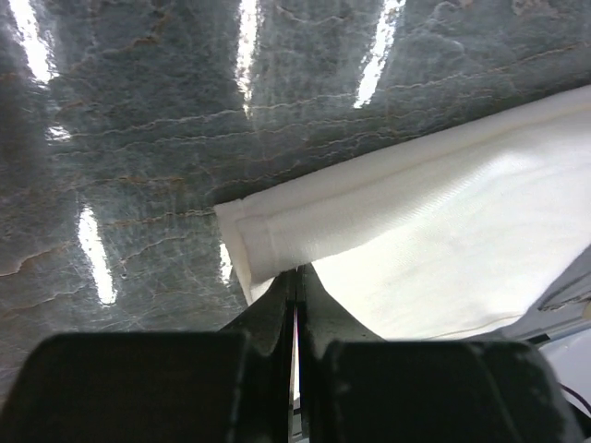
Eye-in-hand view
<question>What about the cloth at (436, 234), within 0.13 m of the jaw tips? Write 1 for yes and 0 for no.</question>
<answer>1</answer>
